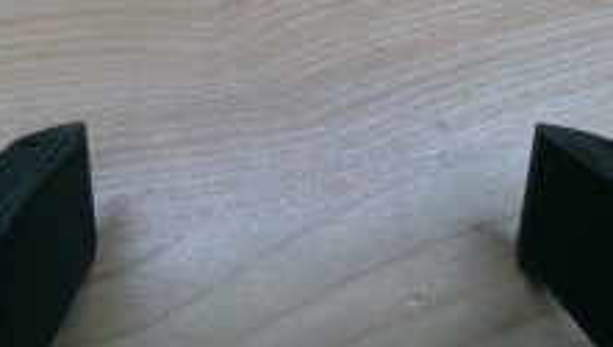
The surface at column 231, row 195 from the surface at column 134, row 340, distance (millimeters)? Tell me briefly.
~29mm
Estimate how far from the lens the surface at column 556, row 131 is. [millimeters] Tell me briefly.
Maybe 87mm.
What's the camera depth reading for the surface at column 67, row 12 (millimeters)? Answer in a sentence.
The surface at column 67, row 12 sits about 122mm away.
